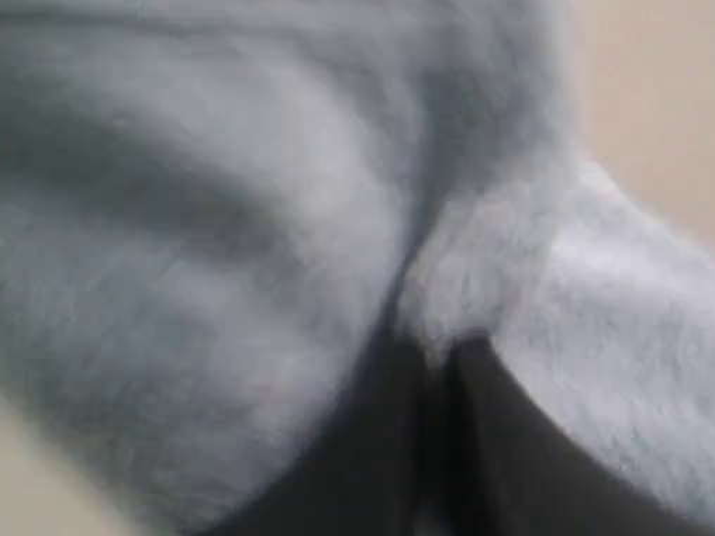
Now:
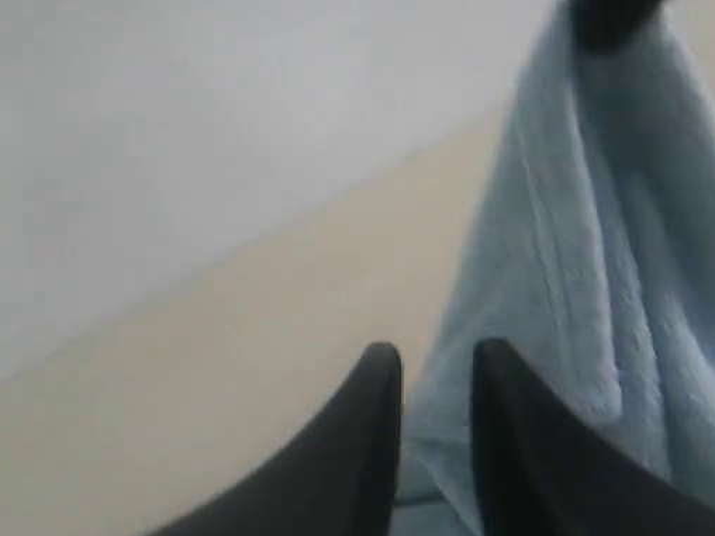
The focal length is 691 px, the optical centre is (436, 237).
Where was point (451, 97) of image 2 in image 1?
out of view
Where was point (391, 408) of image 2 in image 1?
on the gripper
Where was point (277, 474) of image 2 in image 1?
on the gripper
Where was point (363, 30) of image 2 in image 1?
out of view
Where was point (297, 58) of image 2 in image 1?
out of view
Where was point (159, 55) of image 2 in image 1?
out of view
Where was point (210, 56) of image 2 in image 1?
out of view
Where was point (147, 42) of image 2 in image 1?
out of view
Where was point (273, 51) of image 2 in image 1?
out of view
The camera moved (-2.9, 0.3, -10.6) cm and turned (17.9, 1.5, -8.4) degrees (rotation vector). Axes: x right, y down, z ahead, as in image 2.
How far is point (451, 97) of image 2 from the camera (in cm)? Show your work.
Match in image 1: out of view, so can't triangulate
Estimated depth ≈ 69.6 cm
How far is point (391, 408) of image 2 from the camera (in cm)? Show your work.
Match in image 1: it moves with the camera, so can't triangulate
Estimated depth ≈ 9.6 cm
